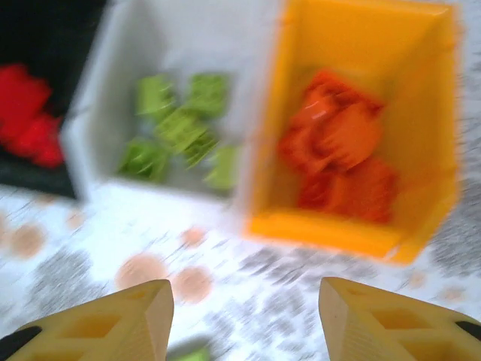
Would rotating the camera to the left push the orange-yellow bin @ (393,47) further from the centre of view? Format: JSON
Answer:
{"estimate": "yes"}
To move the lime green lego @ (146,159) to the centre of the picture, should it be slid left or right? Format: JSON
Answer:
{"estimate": "right"}
